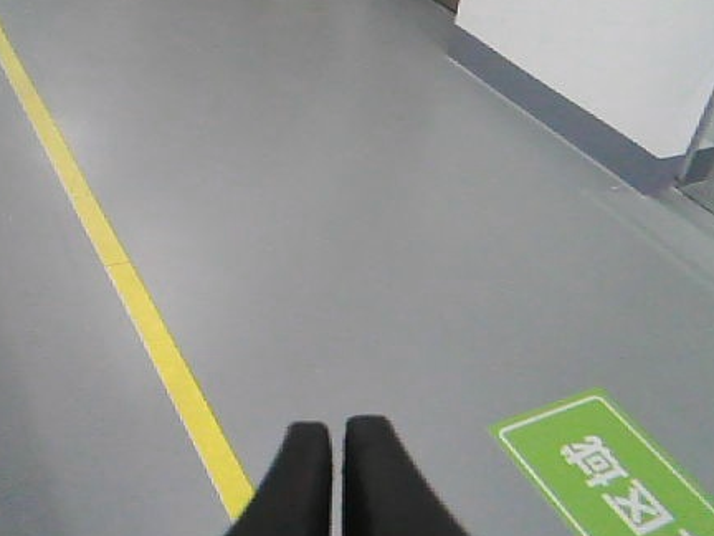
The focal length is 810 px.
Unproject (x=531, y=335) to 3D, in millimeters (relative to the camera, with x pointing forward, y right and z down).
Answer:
(1717, 365, 140)

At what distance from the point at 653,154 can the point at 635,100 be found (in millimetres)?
156

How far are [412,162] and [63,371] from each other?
113.9 cm

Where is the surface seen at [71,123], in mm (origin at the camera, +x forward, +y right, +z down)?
(2103, -739, -376)

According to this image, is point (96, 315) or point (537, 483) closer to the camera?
point (537, 483)

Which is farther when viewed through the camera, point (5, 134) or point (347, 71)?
point (347, 71)

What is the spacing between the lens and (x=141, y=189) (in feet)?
6.279

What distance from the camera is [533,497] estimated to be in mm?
1377

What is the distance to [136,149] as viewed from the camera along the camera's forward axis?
2.053 meters

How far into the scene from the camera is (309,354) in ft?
5.122

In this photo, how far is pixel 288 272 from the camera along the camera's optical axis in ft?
5.743

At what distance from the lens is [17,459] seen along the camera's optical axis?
1268 mm

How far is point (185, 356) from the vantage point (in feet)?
4.934

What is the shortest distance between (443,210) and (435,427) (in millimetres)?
732

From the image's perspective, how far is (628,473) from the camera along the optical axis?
1.455 meters

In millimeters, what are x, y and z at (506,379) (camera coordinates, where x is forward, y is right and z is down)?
(1595, 291, 217)

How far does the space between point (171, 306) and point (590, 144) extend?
138.2 cm

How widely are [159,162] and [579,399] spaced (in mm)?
1140

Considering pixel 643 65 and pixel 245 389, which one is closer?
pixel 245 389

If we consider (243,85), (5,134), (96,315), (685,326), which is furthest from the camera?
(243,85)

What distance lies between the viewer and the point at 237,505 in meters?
1.267

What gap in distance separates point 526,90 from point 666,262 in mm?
796

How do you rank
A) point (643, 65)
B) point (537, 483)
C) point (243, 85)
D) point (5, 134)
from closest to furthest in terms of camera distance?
point (537, 483), point (5, 134), point (643, 65), point (243, 85)
